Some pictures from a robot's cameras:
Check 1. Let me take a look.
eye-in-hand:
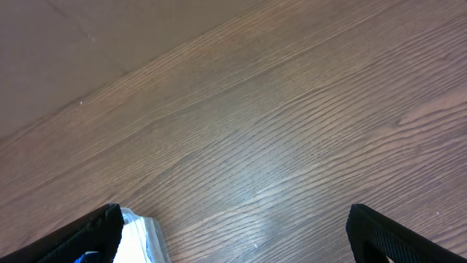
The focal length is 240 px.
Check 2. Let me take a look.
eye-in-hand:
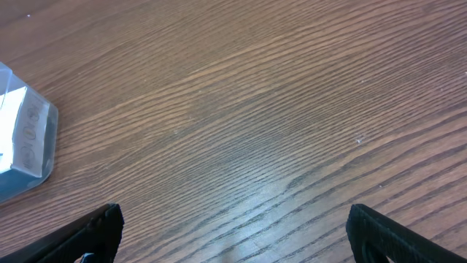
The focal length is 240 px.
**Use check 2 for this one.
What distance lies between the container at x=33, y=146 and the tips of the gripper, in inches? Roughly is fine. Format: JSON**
{"estimate_in": 10}

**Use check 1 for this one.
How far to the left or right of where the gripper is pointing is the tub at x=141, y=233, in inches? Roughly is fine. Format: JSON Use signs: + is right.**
{"right_in": -6}

